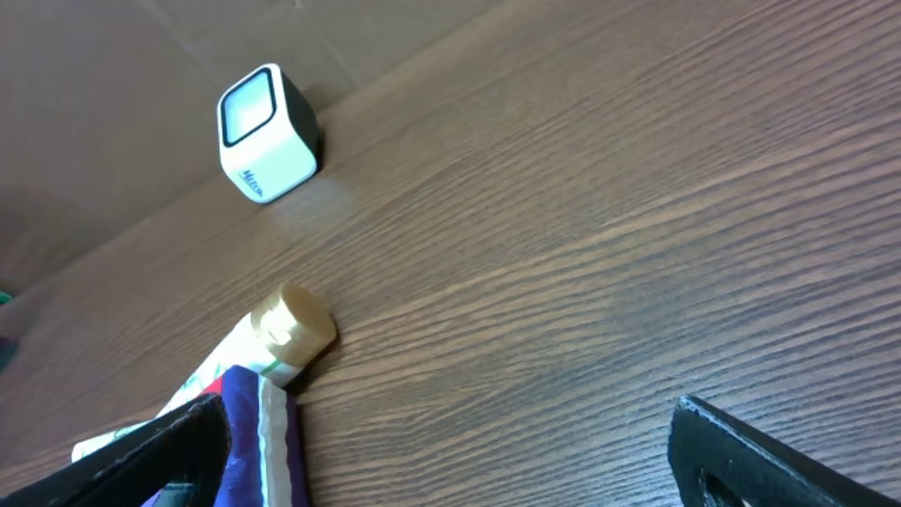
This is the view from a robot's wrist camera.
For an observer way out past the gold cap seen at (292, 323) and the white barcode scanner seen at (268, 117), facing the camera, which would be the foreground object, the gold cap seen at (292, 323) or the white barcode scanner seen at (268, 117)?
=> the white barcode scanner
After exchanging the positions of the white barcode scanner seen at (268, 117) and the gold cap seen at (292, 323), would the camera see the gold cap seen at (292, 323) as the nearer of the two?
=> no
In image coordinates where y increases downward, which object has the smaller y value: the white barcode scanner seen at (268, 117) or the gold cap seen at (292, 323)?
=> the white barcode scanner
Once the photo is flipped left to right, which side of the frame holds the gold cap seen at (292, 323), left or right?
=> right
